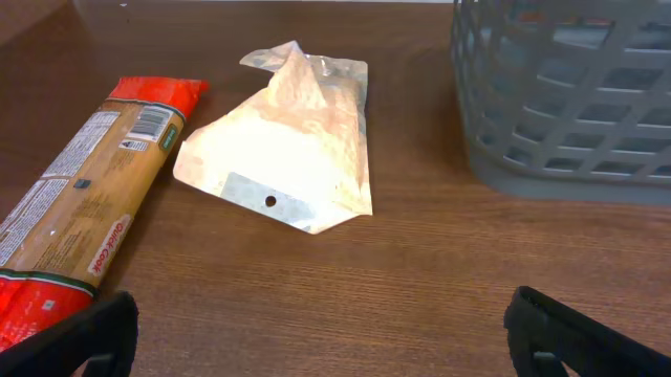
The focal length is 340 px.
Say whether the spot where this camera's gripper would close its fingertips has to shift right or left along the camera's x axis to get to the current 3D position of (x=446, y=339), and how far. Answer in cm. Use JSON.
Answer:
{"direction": "right", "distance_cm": 6.8}

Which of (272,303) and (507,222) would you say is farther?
(507,222)

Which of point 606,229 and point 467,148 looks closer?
point 606,229

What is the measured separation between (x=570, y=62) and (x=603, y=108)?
38 mm

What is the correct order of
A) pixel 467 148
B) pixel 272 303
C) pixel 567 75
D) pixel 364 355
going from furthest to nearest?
pixel 467 148
pixel 272 303
pixel 364 355
pixel 567 75

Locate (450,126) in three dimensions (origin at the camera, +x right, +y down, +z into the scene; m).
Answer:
(0.113, -0.063, 0.337)

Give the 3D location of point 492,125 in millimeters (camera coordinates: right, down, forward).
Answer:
(108, -44, 234)

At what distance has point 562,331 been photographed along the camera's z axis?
2.86 inches

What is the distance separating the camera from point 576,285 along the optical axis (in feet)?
0.744

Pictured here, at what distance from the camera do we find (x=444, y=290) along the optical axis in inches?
8.97

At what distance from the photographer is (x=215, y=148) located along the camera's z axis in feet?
0.792

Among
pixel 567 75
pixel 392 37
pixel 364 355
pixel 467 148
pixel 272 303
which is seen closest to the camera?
pixel 567 75

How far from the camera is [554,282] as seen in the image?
229 millimetres

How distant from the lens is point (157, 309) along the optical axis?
0.225m

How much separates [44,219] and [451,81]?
39.7cm

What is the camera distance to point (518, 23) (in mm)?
178

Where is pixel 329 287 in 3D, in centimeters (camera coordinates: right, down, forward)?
(-0.5, 6.7, 23.2)

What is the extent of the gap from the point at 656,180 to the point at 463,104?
141 mm

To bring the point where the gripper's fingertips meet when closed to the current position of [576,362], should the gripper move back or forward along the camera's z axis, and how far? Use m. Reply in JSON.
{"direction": "back", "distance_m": 0.027}

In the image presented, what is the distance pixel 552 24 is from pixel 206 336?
25.9cm

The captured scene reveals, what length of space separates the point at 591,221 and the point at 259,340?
0.848ft

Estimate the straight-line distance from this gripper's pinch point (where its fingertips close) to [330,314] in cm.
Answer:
13.3

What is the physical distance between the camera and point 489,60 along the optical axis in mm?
210

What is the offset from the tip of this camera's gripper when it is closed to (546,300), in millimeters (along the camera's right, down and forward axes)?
(52, -7, -13)

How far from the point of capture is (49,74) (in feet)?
1.407

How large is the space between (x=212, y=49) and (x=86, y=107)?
0.550 ft
